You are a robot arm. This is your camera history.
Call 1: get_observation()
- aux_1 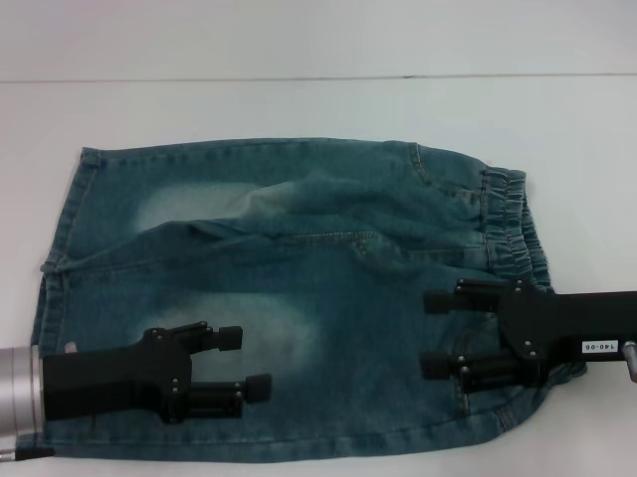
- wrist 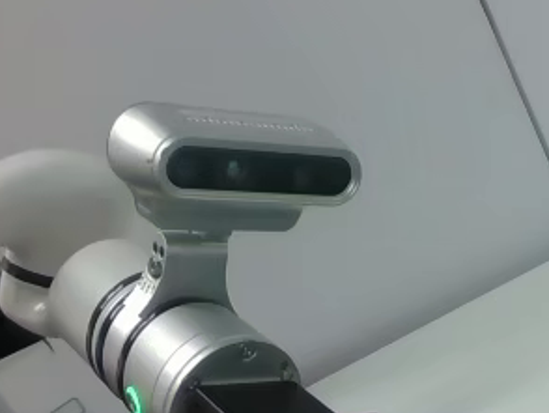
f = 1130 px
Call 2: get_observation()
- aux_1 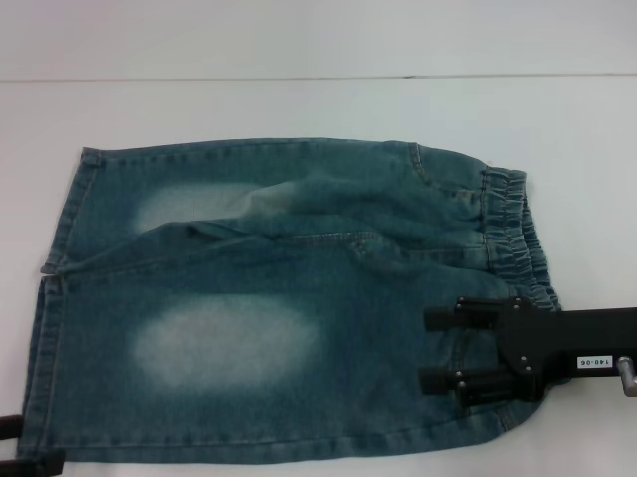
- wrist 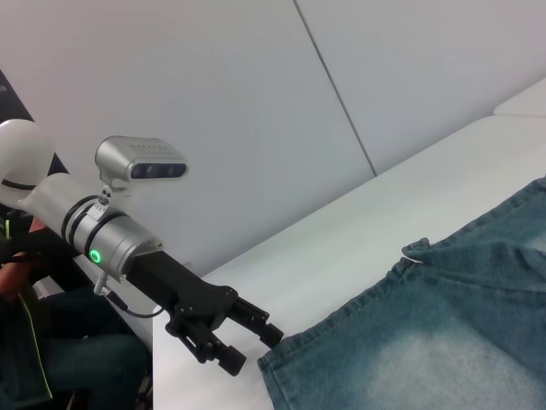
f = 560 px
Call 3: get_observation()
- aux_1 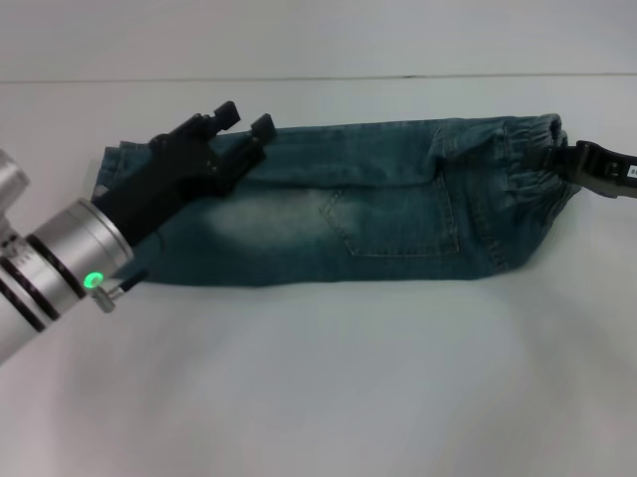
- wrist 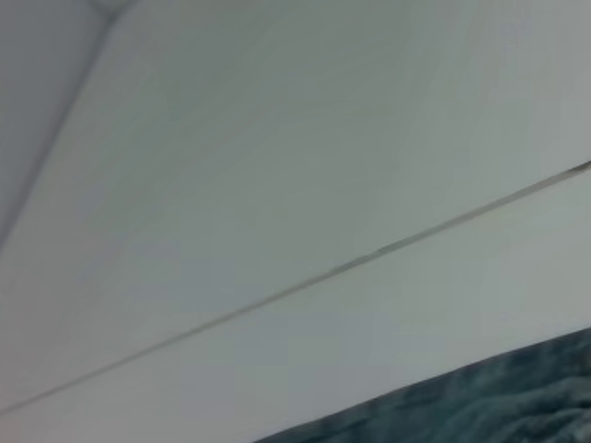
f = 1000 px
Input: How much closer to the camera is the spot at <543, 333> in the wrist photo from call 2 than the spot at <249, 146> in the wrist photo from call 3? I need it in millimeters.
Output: 320 mm
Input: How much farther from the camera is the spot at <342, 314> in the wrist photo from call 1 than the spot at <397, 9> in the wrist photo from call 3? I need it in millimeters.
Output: 215 mm
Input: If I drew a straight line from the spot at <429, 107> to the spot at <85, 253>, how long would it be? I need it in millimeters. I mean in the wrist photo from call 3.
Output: 384 mm
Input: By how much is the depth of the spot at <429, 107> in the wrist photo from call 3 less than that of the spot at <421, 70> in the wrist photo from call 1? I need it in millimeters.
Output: 289 mm
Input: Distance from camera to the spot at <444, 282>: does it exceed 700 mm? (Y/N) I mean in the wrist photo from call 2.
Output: N
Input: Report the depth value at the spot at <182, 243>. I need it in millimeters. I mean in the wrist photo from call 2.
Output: 842 mm
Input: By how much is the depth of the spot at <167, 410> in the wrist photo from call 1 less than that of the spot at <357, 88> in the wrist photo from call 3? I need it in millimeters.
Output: 192 mm
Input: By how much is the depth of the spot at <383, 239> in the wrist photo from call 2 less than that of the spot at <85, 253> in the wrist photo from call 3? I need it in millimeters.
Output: 176 mm
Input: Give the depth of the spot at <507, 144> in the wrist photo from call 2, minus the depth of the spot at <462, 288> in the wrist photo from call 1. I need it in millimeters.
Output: -146 mm
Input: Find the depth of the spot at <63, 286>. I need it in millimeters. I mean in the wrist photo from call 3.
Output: 819 mm
